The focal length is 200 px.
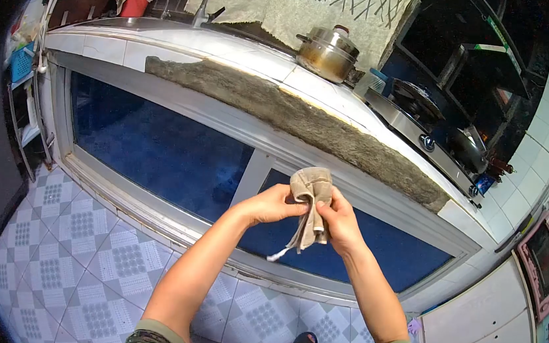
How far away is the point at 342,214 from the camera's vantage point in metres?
0.330

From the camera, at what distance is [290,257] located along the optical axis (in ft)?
2.352

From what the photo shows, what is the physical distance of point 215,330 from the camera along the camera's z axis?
56.4cm

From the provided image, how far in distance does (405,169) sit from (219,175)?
52.1 centimetres

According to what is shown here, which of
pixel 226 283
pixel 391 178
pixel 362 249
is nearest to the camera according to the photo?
pixel 362 249

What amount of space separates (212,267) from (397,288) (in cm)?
97.7

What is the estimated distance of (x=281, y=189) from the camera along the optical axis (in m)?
0.356

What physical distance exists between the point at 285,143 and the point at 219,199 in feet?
1.152

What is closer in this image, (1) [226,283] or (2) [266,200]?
(2) [266,200]

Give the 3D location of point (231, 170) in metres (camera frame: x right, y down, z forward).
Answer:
(-0.129, -0.003, 0.603)

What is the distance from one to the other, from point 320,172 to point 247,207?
0.145m

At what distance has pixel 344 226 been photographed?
0.320 metres

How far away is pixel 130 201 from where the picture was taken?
27.06 inches

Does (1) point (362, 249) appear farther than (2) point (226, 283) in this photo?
No

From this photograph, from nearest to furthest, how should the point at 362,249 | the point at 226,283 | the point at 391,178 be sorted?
the point at 362,249 < the point at 391,178 < the point at 226,283

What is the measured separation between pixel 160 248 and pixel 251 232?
42.2cm

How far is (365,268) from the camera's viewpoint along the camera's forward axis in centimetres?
29.6

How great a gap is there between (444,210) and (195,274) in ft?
2.105

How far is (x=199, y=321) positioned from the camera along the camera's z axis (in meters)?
0.566

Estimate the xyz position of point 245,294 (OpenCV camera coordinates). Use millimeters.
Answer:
(-126, 517, 741)

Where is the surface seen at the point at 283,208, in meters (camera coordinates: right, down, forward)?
(0.015, 0.062, 0.334)

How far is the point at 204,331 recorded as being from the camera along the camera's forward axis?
542 mm
